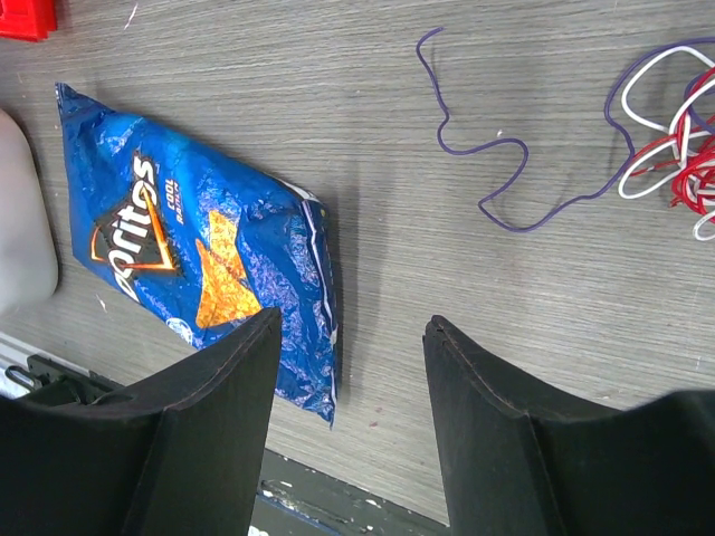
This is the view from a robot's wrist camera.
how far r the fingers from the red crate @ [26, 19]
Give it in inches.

16.0 inches.

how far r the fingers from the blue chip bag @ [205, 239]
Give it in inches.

8.8 inches.

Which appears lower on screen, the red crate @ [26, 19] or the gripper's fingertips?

The gripper's fingertips.

